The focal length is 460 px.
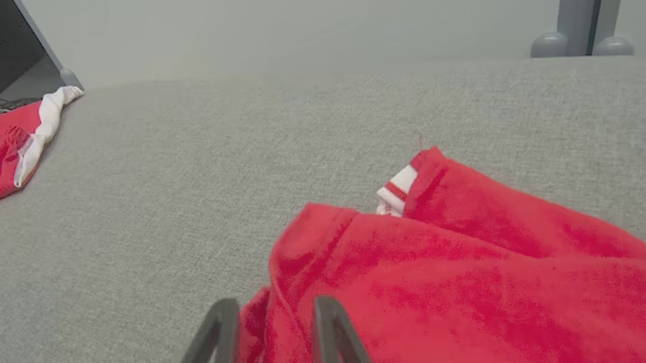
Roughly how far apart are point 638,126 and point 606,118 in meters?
0.02

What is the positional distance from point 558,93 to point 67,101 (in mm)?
480

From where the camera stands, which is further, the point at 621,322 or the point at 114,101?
the point at 114,101

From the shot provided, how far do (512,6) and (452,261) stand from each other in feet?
1.84

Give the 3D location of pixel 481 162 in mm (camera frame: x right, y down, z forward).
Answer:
(78, -8, 247)

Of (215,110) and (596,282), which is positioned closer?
(596,282)

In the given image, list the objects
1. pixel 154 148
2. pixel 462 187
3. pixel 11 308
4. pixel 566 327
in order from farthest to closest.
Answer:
pixel 154 148 > pixel 11 308 > pixel 462 187 > pixel 566 327

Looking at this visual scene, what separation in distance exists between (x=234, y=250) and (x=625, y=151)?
0.19 meters

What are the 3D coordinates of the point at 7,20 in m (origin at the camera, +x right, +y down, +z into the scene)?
(-1.248, -0.639, 1.804)

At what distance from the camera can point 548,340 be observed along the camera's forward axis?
0.12m

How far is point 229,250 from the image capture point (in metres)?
0.23

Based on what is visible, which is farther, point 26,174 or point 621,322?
point 26,174

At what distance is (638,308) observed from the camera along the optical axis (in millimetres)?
128

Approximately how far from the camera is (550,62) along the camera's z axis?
0.33m

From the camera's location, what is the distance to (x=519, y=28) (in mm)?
633

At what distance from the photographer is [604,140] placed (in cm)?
24.3

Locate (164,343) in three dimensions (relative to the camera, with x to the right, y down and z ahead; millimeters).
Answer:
(-72, 73, 195)

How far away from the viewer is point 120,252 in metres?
0.25

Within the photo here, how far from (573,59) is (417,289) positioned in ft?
0.83

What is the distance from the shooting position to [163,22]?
2.792ft

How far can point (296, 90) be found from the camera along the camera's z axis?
0.39 meters

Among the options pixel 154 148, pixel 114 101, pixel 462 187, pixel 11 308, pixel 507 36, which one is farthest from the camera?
pixel 507 36

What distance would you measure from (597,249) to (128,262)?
218 mm
